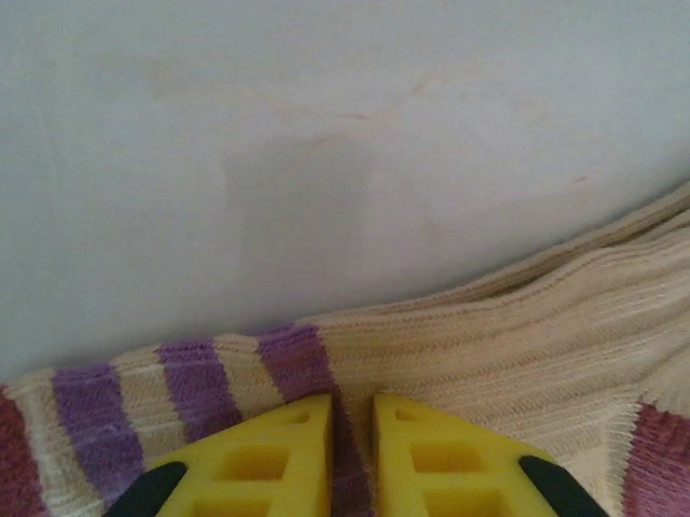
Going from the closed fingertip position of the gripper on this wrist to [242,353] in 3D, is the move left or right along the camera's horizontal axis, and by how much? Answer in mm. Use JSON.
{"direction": "left", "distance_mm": 21}

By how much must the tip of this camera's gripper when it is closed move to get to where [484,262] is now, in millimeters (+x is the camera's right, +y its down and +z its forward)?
(29, -34, 0)

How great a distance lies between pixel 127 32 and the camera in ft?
0.26

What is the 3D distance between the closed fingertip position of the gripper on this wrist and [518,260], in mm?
50

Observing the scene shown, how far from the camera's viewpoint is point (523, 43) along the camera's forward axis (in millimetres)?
87

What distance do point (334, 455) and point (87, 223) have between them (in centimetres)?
6.7

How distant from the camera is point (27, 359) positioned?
86 millimetres

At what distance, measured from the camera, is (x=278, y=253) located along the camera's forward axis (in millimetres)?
88

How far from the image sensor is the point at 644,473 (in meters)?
0.09

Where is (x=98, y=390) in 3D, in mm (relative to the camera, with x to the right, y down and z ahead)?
(-47, 25, 80)

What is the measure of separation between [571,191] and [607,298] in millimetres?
25

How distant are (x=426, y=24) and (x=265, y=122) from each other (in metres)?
0.04

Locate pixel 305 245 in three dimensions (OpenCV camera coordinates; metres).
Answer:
(-0.008, -0.003, 0.089)

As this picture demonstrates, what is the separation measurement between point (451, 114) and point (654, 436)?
0.261ft

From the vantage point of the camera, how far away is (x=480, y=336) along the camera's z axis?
0.271 feet

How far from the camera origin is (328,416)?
0.08m

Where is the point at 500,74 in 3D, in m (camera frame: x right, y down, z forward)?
(0.032, -0.038, 0.087)

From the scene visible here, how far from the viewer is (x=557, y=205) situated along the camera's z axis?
93mm

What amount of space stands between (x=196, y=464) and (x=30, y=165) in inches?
2.52

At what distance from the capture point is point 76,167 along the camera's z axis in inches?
3.19

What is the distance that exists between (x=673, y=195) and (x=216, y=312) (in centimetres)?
9.8
